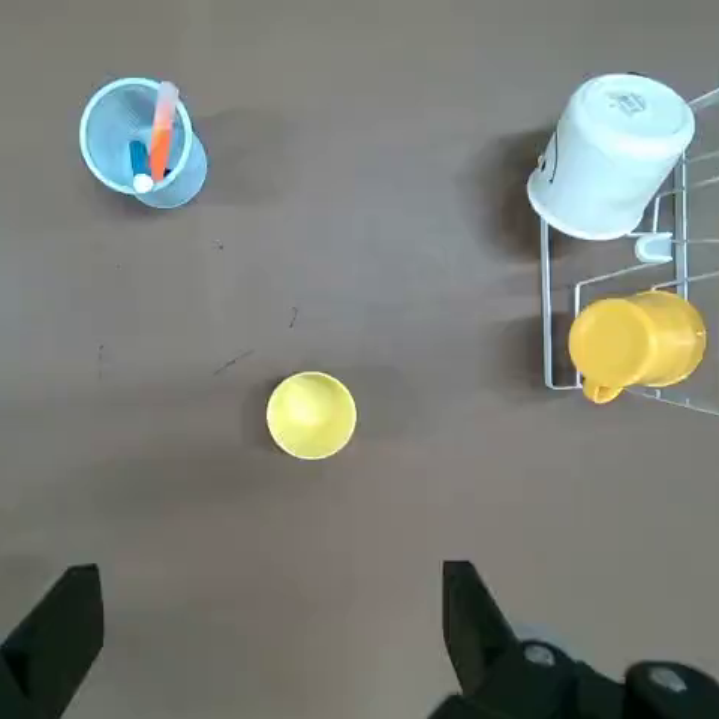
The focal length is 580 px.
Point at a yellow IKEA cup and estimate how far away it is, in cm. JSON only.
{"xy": [644, 337], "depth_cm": 40.5}
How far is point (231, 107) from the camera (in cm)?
54.6
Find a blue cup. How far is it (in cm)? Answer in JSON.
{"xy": [119, 113], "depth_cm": 48.5}
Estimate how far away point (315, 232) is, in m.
0.558
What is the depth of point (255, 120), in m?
0.547
